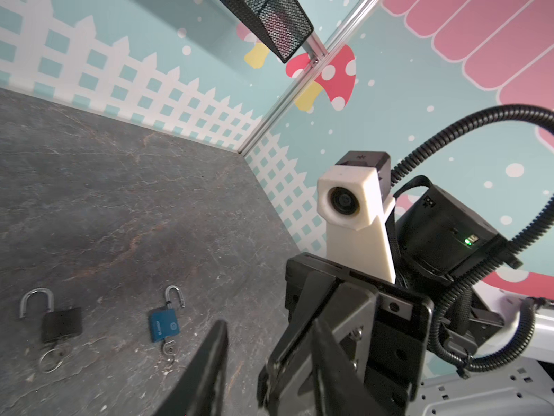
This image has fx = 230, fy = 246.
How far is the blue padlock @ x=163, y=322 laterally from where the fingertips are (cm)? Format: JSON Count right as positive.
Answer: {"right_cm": -14.7}
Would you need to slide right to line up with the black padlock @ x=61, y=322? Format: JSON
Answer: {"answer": false}
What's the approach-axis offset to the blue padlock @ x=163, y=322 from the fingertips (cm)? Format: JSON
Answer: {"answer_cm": 16.4}
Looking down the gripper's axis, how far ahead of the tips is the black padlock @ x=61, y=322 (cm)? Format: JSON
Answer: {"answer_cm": 11.7}
